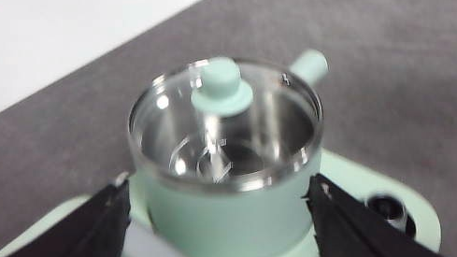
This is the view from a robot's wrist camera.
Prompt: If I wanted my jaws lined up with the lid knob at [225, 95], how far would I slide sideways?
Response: Right 4 mm

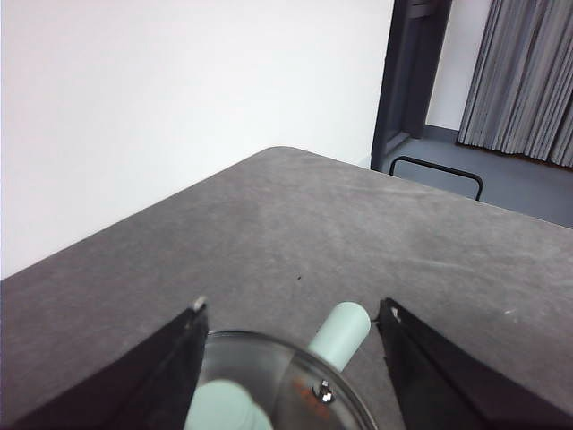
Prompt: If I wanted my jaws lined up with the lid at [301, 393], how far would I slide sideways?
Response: Right 4 mm

